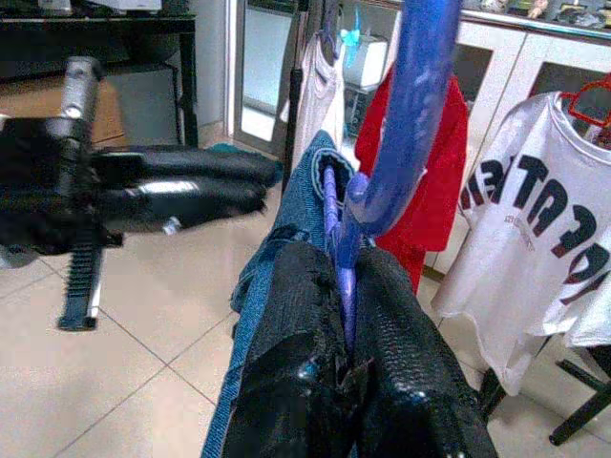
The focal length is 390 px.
Depth reading at the spot at pixel (x=570, y=426)?
Options: 34.1 inches | 157.5 inches | 73.2 inches
Answer:
34.1 inches
Which sits further from the lens, the spot at pixel (x=148, y=201) or the spot at pixel (x=535, y=148)?
Options: the spot at pixel (x=535, y=148) | the spot at pixel (x=148, y=201)
Answer:
the spot at pixel (x=535, y=148)
Work out whether the spot at pixel (x=175, y=189) or the spot at pixel (x=461, y=115) is the more distant one.
Options: the spot at pixel (x=175, y=189) | the spot at pixel (x=461, y=115)
Answer:
the spot at pixel (x=461, y=115)
Estimate the distance from the camera to the spot at pixel (x=151, y=422).
Options: 23.0 inches | 33.7 inches
Answer:
33.7 inches
Straight-line distance, the spot at pixel (x=175, y=189) to the spot at pixel (x=148, y=201)?
Answer:
0.5 inches
Distance of the spot at pixel (x=184, y=380) from the lens?
Options: 62.0 inches | 36.8 inches
Answer:
36.8 inches
Distance from the spot at pixel (x=184, y=380) to the spot at pixel (x=535, y=148)?
Options: 56.2 inches | 35.1 inches
Answer:
35.1 inches
